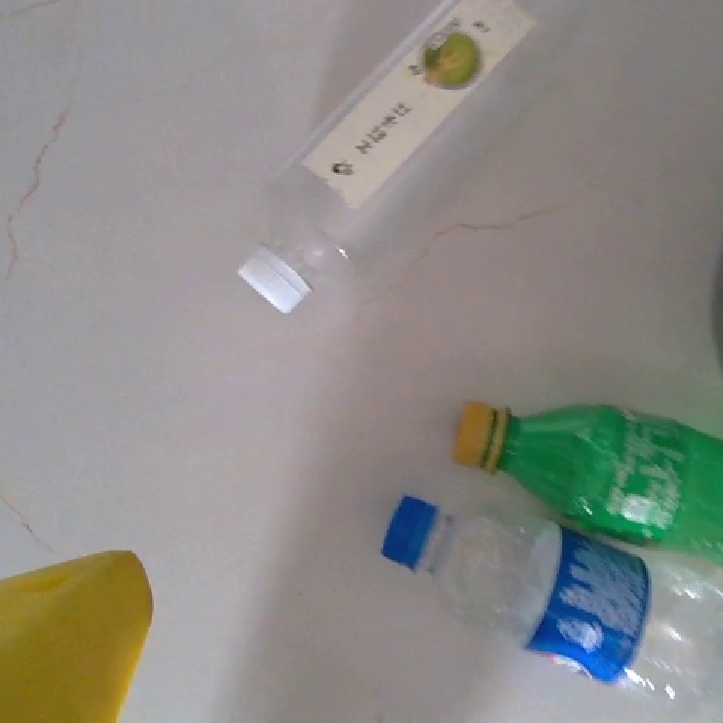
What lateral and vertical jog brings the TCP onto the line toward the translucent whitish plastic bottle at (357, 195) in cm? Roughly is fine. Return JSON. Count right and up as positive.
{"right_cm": -3, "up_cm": 3}

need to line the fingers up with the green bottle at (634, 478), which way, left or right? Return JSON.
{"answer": "right"}

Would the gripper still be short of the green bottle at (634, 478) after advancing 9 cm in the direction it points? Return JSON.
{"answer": true}

